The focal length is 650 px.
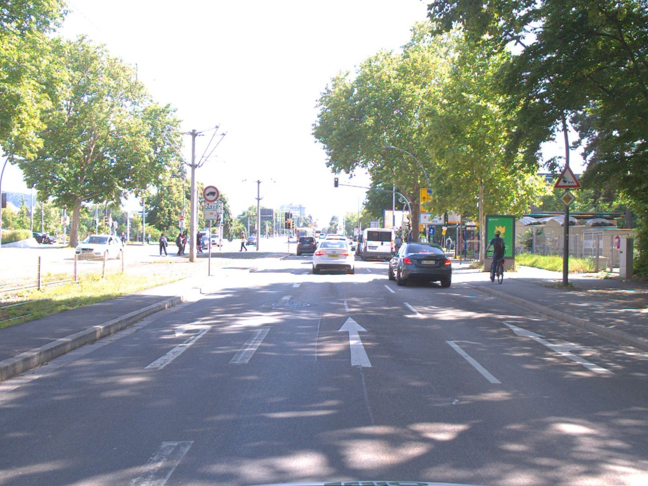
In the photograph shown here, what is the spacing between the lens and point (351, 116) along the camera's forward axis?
181 feet

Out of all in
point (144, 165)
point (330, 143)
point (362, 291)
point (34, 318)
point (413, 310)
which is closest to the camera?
point (34, 318)

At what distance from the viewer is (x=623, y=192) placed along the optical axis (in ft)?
76.8

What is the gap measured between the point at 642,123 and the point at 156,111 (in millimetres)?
50556

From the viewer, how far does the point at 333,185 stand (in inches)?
2637

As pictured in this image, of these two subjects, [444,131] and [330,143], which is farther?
[330,143]

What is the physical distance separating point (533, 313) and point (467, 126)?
2195 cm

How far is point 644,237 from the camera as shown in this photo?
22.1 meters

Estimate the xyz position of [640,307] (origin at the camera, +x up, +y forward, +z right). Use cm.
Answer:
(-131, 1383, 678)

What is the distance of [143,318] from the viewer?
12.8m

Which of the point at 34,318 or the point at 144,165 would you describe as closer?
the point at 34,318

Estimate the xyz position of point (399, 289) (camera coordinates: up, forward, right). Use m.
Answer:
(-1.34, 19.74, 2.28)

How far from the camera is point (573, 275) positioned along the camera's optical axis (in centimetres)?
2587

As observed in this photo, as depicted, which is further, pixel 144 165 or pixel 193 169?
pixel 144 165

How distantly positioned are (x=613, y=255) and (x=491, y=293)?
1111cm

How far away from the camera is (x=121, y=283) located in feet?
66.3

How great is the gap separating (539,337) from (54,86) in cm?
3323

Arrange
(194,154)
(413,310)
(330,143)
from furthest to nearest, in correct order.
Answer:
(330,143), (194,154), (413,310)

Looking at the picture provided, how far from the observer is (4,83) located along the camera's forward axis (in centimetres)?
3104

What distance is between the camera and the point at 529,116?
19.1m

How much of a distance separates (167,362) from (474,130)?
26.9 meters

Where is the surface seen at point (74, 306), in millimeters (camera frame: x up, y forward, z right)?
(-1326, 14547, -5486)

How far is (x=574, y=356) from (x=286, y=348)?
397 centimetres
